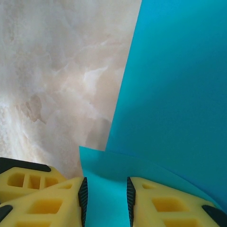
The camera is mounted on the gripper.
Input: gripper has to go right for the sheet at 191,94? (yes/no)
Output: yes
